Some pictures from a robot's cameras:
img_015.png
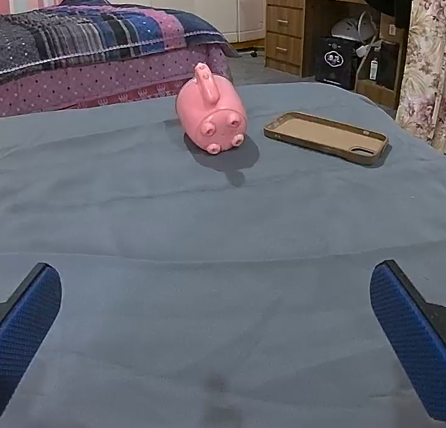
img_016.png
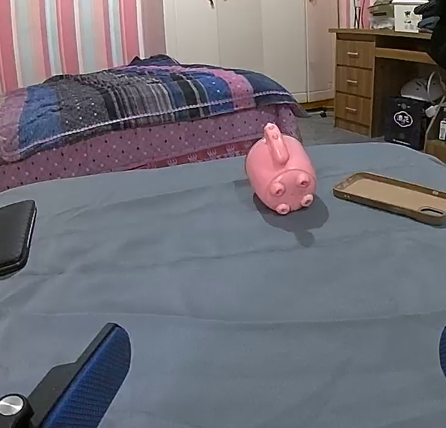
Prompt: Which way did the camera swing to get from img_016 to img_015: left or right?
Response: right

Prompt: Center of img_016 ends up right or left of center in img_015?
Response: left

